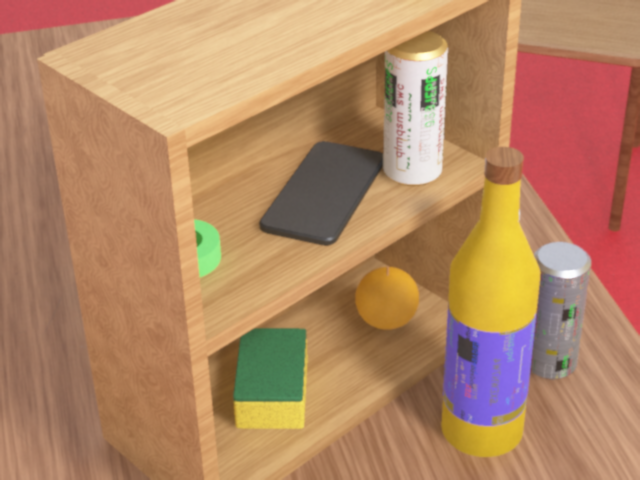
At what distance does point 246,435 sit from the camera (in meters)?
1.139

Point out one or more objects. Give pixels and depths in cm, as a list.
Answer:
- can (559,309): 115.5 cm
- sponge (271,378): 114.0 cm

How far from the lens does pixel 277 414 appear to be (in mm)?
1132

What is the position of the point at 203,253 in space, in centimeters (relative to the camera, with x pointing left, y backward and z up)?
(9.5, -101.4, -1.1)

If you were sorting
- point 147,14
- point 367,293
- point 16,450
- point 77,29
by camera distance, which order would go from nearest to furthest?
point 147,14 < point 16,450 < point 367,293 < point 77,29

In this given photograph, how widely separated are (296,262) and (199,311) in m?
0.127

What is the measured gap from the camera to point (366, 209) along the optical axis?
109.2 centimetres

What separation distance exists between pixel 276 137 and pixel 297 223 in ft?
0.399

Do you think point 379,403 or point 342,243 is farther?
point 379,403

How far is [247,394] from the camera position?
112.4cm

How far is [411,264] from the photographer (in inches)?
51.40

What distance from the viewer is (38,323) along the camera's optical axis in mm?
1296

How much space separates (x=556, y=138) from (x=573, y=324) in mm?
2116

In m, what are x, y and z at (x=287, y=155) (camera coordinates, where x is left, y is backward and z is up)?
(0.031, -1.165, 0.079)

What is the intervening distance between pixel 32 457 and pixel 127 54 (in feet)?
1.376

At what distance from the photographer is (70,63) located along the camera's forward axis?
0.917m

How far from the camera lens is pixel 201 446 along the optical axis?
1008 millimetres

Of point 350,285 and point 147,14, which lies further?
point 350,285
